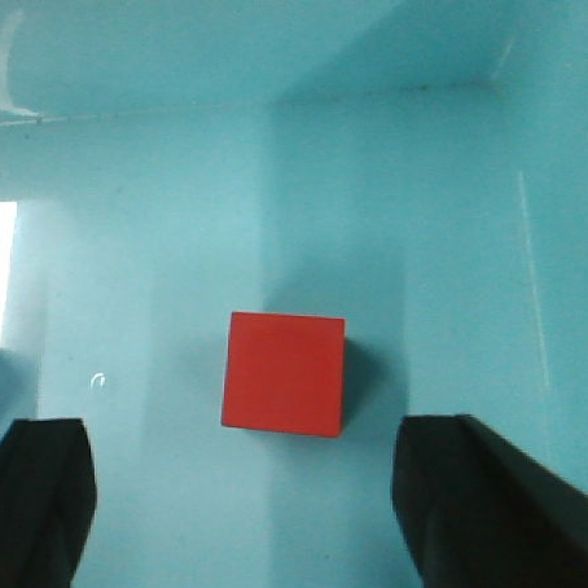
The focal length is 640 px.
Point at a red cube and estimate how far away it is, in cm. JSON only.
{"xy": [284, 373], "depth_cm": 19.2}
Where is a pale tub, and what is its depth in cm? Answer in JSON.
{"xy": [207, 78], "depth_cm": 23.7}
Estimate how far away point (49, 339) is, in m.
0.243
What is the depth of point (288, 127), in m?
0.249
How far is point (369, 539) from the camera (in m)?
0.208
